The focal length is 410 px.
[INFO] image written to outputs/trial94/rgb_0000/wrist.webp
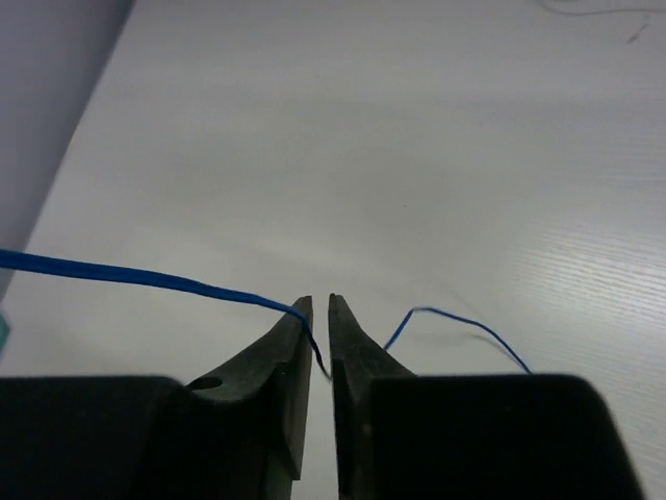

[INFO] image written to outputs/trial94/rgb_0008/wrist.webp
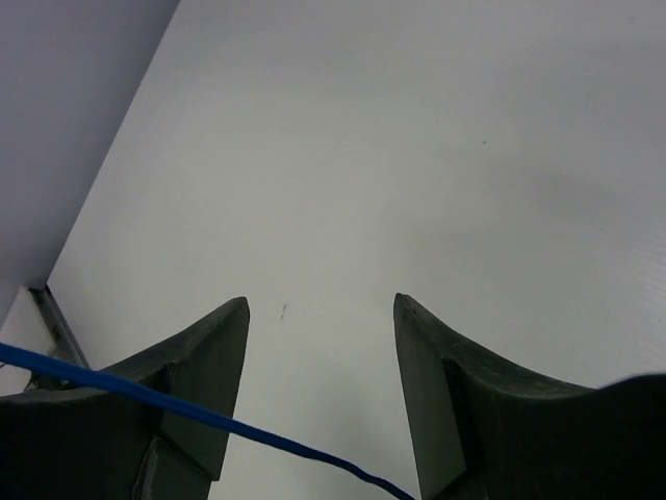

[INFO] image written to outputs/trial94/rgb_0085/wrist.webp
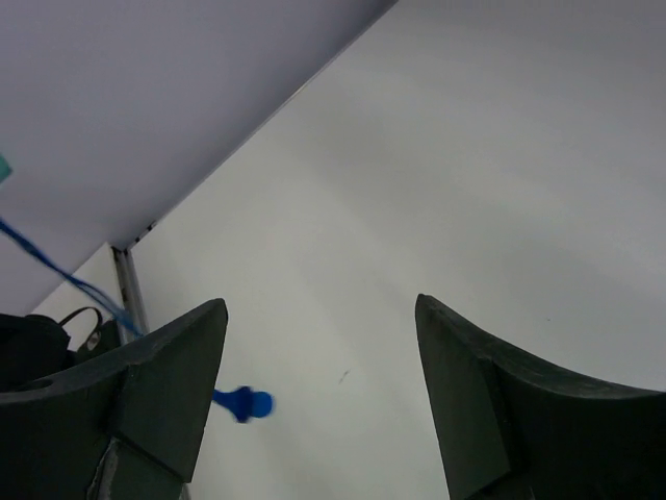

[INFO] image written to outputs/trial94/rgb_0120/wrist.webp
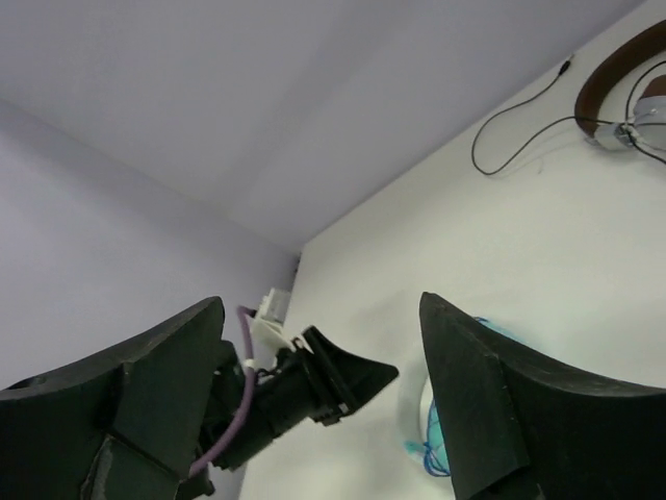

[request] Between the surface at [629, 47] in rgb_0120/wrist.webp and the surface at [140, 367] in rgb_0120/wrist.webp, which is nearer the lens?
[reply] surface at [140, 367] in rgb_0120/wrist.webp
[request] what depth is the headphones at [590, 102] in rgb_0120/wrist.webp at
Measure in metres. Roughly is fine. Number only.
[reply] 0.50
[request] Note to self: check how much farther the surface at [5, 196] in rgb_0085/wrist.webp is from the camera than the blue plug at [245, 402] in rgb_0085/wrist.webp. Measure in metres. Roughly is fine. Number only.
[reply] 0.20
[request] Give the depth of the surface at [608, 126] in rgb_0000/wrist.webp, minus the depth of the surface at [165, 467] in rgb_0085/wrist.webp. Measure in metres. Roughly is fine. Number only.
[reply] 0.20
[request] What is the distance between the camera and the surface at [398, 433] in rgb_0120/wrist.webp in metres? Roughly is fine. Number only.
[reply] 0.51
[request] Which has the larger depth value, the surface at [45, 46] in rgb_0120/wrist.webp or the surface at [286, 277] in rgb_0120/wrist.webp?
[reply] surface at [286, 277] in rgb_0120/wrist.webp
